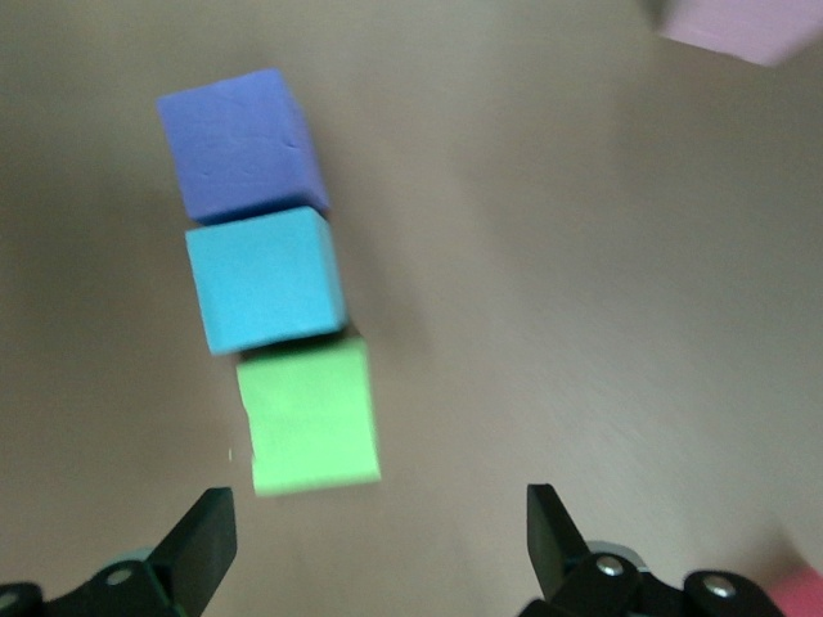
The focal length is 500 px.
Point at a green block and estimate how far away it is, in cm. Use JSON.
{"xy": [306, 397], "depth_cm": 23.9}
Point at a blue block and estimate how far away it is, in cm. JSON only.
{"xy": [238, 138], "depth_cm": 23.5}
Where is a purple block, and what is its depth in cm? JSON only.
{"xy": [759, 31], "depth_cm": 27.7}
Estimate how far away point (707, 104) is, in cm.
28.1
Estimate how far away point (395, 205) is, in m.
0.292
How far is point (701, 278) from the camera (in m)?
0.285
